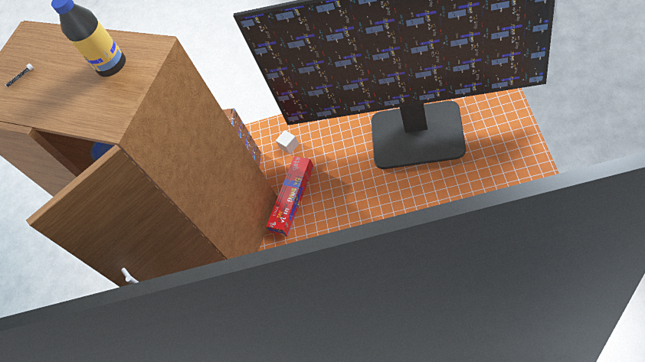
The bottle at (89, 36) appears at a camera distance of 3.1 feet.
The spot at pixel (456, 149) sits 4.8 feet from the camera.
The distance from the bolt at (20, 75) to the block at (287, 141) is 2.2 feet.
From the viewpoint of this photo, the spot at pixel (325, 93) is 4.5 feet away.
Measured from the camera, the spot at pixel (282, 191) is 4.9 feet away.
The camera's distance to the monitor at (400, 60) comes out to 4.2 feet.
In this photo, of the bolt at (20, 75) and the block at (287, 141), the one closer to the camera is the bolt.
